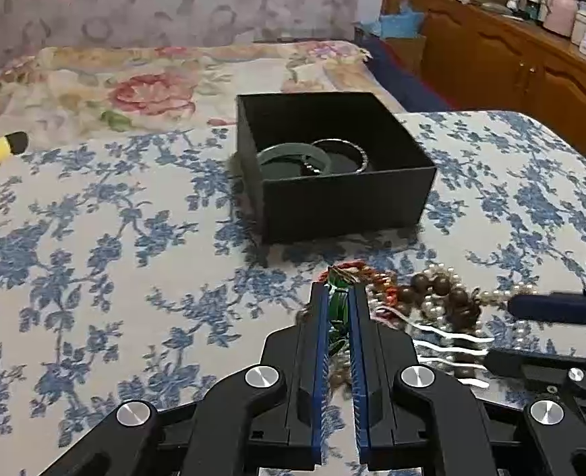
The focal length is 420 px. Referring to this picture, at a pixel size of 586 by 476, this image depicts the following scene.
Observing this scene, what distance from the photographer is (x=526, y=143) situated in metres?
0.454

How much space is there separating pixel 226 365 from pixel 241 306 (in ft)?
0.140

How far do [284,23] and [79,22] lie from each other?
1.099 m

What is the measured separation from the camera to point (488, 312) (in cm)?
26.3

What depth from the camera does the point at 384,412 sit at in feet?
0.251

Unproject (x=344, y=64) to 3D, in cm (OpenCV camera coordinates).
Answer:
(17.0, -59.0, 132.2)

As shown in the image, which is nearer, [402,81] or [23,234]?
[23,234]

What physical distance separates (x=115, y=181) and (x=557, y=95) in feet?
4.998

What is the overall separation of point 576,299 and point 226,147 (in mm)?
314

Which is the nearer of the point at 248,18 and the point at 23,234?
the point at 23,234

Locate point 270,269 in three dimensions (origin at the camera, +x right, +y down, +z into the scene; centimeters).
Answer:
(-1.5, 2.1, 28.1)

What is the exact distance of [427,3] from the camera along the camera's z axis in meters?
1.773

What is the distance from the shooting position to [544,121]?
1.333m

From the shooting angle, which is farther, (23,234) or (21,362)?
(23,234)

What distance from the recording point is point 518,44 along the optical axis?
4.419ft

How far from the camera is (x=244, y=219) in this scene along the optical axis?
31.5 cm

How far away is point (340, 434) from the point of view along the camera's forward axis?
0.658ft

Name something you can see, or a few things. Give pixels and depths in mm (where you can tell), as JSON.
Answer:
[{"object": "wooden dresser", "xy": [542, 71], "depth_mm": 1280}, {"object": "black open box", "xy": [333, 166]}, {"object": "small green pendant", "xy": [338, 301]}]
